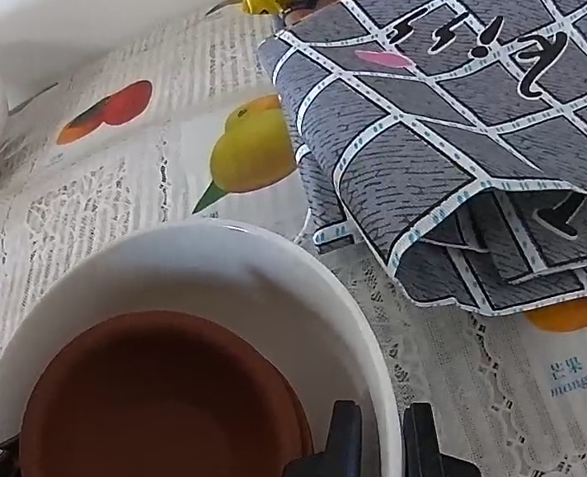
<question>Would you say point [158, 461] or point [457, 361] is farther from the camera?</question>
<answer>Point [457, 361].</answer>
<question>Less than 3 inches from the camera: is that where point [49, 342] is? Reply YES or NO.</question>
<answer>NO.</answer>
<question>Less than 10 inches from the camera: is that where the white bowl at [239, 262] is? Reply YES or NO.</question>
<answer>YES.</answer>
<question>I'd like the distance from the camera to point [147, 200]. (in inches)</question>
<answer>Around 10.6 inches.</answer>
<question>Compute the depth of the brown bowl at [157, 427] in camera coordinates. (in inches)</question>
<answer>Around 5.1 inches.</answer>
